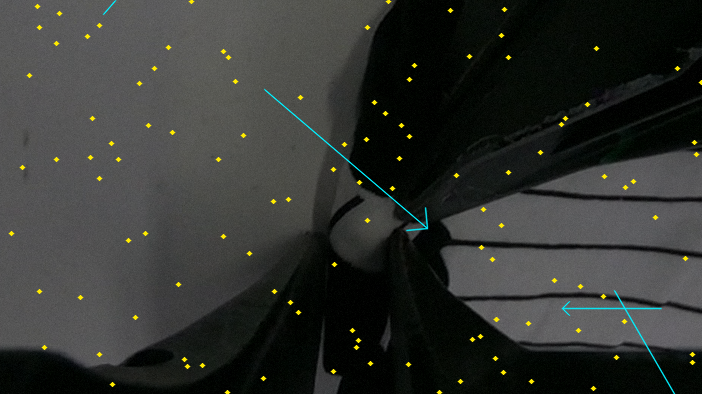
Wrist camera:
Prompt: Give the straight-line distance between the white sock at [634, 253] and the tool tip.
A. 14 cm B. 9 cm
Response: B. 9 cm

